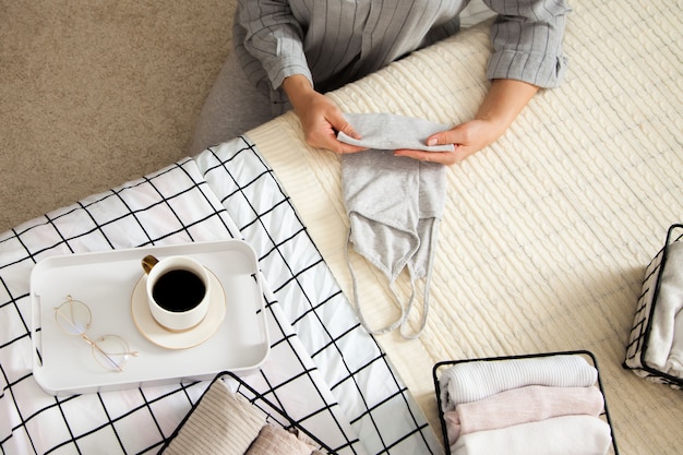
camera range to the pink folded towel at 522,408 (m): 1.45
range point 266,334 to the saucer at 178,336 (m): 0.13
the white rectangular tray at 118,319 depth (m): 1.48
